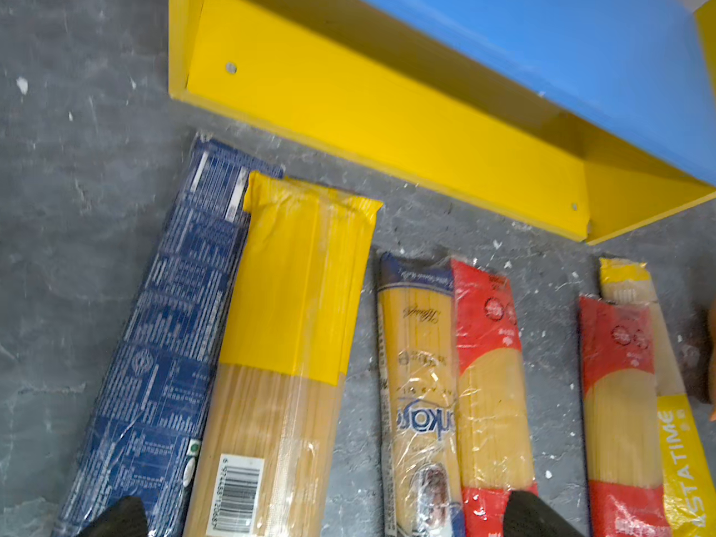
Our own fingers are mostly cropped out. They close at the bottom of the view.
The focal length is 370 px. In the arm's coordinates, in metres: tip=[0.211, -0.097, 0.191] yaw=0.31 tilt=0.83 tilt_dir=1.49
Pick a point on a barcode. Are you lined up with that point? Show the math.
Barcode: at (237, 487)
Spot straight below the gripper: (236, 468)
Gap right in the image ≈ 0.001 m
Gap up in the image ≈ -0.009 m
Image right, in the arm's axes = (cos(yaw), sin(yaw)) = (cos(0.31), sin(0.31)) = (0.952, 0.305)
Image up, in the arm's axes = (-sin(yaw), cos(yaw)) = (-0.305, 0.952)
Move = gap right × image right + gap up × image up = 0.001 × (0.952, 0.305) + (-0.009) × (-0.305, 0.952) = (0.004, -0.008) m
Goal = tip + move = (0.211, -0.097) + (0.004, -0.008) = (0.215, -0.105) m
Distance to move = √(0.004² + (-0.008)²) = 0.009 m
Lined up (within 0.02 m)? 0.009 < 0.02, so yes
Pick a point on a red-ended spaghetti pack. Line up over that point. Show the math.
Red-ended spaghetti pack: at (630, 527)
Spot straight below the gripper: (236, 468)
Gap right in the image ≈ 0.383 m
Gap up in the image ≈ -0.070 m
Image right, in the arm's axes = (cos(yaw), sin(yaw)) = (cos(0.31), sin(0.31)) = (0.952, 0.305)
Image up, in the arm's axes = (-sin(yaw), cos(yaw)) = (-0.305, 0.952)
Move = gap right × image right + gap up × image up = 0.383 × (0.952, 0.305) + (-0.070) × (-0.305, 0.952) = (0.386, 0.050) m
Goal = tip + move = (0.211, -0.097) + (0.386, 0.050) = (0.597, -0.047) m
Distance to move = √(0.386² + 0.050²) = 0.389 m
Already lined up (within 0.02 m)? 0.389 ≥ 0.02, so no
